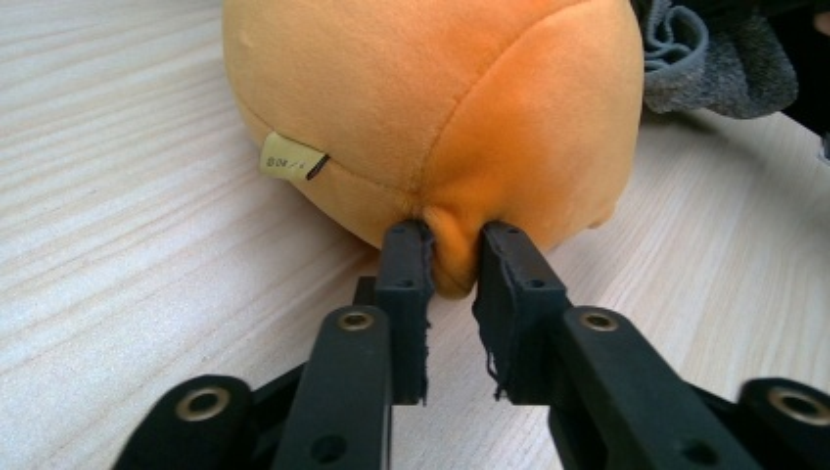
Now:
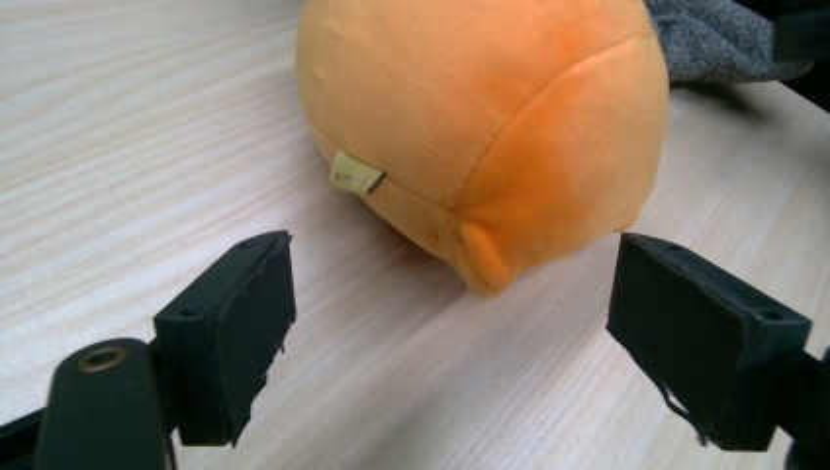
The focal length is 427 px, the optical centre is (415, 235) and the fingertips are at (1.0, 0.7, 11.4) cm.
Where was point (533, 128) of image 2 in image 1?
[503, 88]
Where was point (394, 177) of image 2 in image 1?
[339, 158]
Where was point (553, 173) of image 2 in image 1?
[528, 144]
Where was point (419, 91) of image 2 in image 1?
[365, 47]
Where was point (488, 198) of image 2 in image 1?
[453, 176]
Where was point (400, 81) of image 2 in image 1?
[341, 38]
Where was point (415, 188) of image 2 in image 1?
[366, 171]
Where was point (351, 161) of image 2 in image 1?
[286, 143]
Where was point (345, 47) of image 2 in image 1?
[275, 5]
